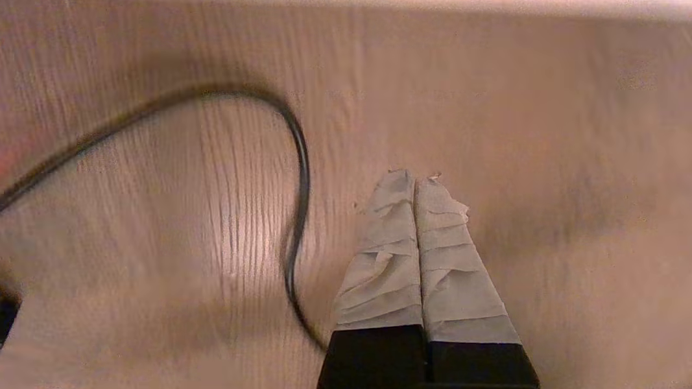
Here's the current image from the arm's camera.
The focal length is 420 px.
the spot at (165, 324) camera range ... 43.3 centimeters
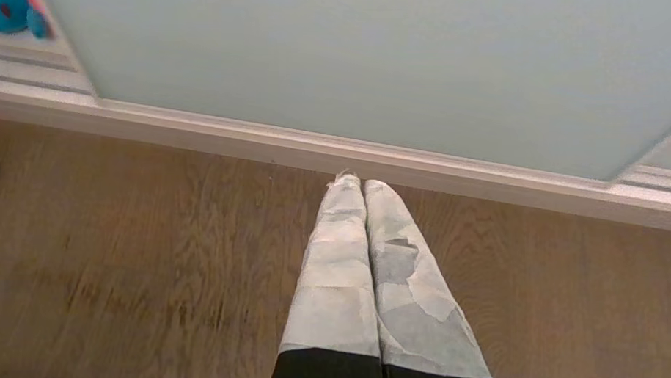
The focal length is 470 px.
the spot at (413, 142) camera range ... 76.3 centimeters
